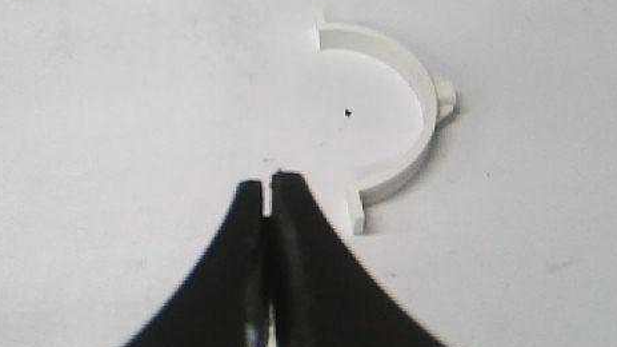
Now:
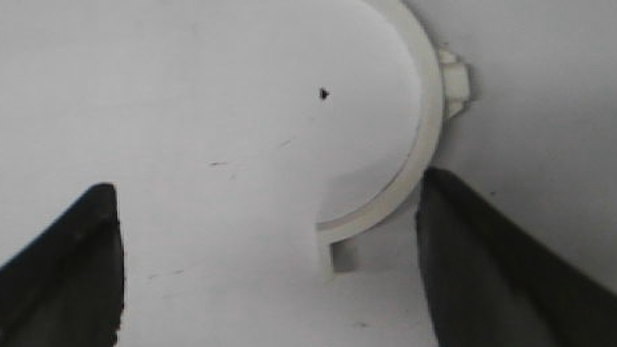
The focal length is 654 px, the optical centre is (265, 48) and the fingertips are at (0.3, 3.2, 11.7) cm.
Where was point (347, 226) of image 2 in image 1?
[370, 177]
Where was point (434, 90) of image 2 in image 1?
[429, 99]
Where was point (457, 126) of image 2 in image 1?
[452, 130]
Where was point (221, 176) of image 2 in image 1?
[270, 168]
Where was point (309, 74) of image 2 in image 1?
[336, 101]
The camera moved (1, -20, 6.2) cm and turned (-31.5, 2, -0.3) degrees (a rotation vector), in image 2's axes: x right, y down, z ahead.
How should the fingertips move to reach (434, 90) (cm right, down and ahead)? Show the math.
Match in image 1: (429, 99)
Lens distortion: small
With the camera's turn undone = (429, 99) rotated by (31.5, -2, 0.3) degrees = (423, -284)
Parallax in y = -284 - 90 = -374 px
Pixels from centre = -284 - 48 = -332 px
Depth = (focal length × move down - pixels from centre × move ahead) / parallax = (654 × (-20) - (-332) × 6.2) / (-374) = (-13080 - (-2058.4)) / (-374) = -11021.6 / (-374) = 29.5 cm
Right of the camera = (x - centre x) × depth / focal length = (434 - 265) × 29.5 / 654 = 7.6 cm
Down from the camera = (y - centre y) × depth / focal length = (90 - 48) × 29.5 / 654 = 1.9 cm
From the fingertips = (right, down, depth) - fingertips = (7.6, 1.9, 29.5) - (0.3, 3.2, 11.7) = (7.3, -1.3, 17.8) cm
Would closing now pinch that exact spot? no
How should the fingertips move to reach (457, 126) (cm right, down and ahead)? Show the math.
Match in image 1: (452, 130)
Lens distortion: small
With the camera's turn undone = (452, 130) rotated by (31.5, -2, 0.3) degrees = (443, -246)
Parallax in y = -246 - 126 = -372 px
Pixels from centre = -246 - 48 = -294 px
Depth = (focal length × move down - pixels from centre × move ahead) / parallax = (654 × (-20) - (-294) × 6.2) / (-372) = (-13080 - (-1822.8)) / (-372) = -11257.2 / (-372) = 30.3 cm
Right of the camera = (x - centre x) × depth / focal length = (457 - 265) × 30.3 / 654 = 8.9 cm
Down from the camera = (y - centre y) × depth / focal length = (126 - 48) × 30.3 / 654 = 3.6 cm
From the fingertips = (right, down, depth) - fingertips = (8.9, 3.6, 30.3) - (0.3, 3.2, 11.7) = (8.6, 0.4, 18.6) cm
Would closing now pinch that exact spot? no
